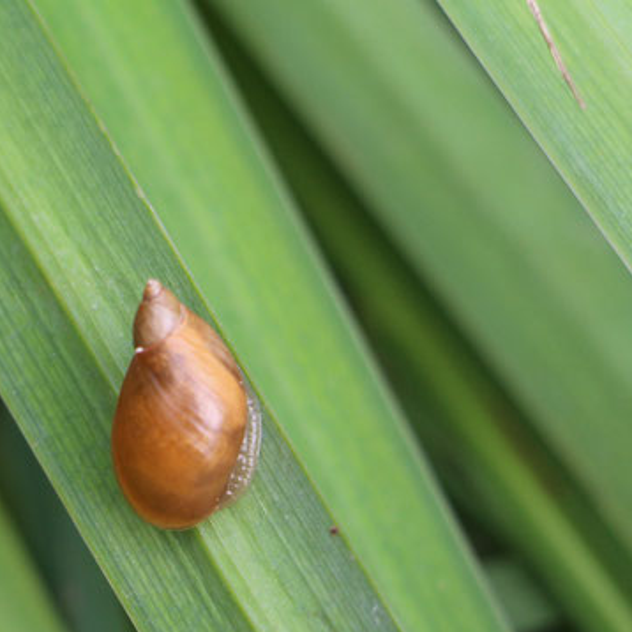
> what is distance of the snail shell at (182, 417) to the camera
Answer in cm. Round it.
Approximately 7 cm.
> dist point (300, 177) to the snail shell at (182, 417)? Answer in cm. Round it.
Approximately 4 cm.
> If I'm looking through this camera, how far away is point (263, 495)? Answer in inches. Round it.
Approximately 3 in.
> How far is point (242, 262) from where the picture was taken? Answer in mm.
Approximately 85 mm.
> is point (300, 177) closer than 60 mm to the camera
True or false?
False.
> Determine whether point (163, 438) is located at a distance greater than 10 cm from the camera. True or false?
False.
